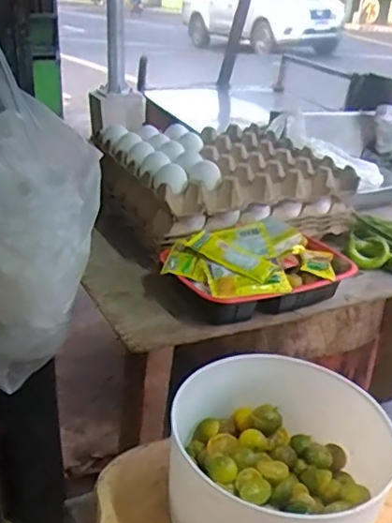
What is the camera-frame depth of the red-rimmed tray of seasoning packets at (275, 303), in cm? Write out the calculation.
Edge pixels: (189, 303), (350, 259)
Physical size parallel to the image plane ≈ 19.6 cm
Size in the image = √((350 − 189)² + (303 − 259)²) = 167 px
Focal length ≈ 590 px
Depth = focal length × physical size ÷ size in the image = 590 × 19.6 ÷ 167 = 69.2 cm
